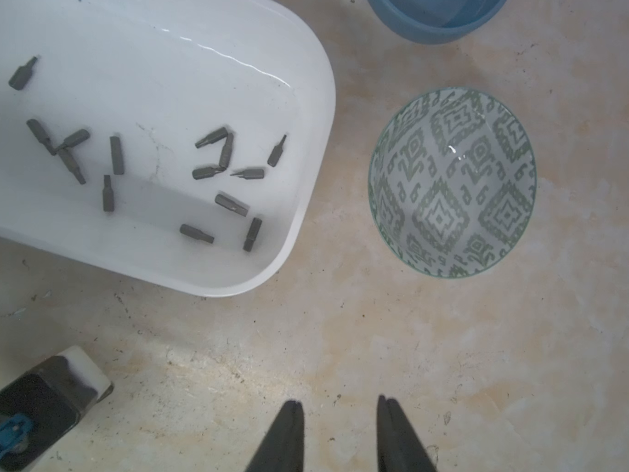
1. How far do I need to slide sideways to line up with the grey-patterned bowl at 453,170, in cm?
8.4 centimeters right
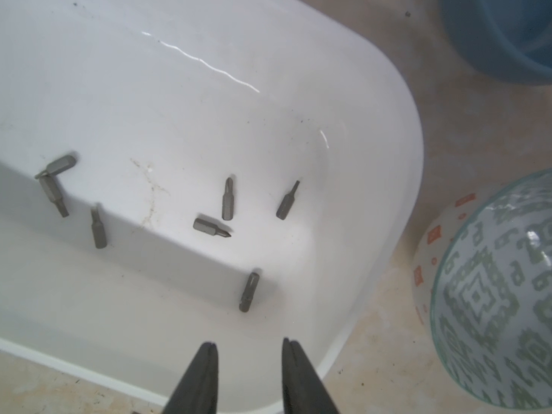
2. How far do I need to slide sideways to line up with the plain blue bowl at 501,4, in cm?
14.2 centimeters right
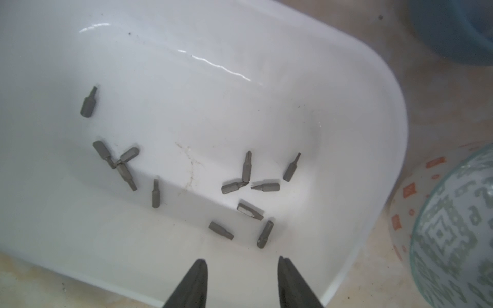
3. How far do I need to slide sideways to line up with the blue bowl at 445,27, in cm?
11.1 centimeters right
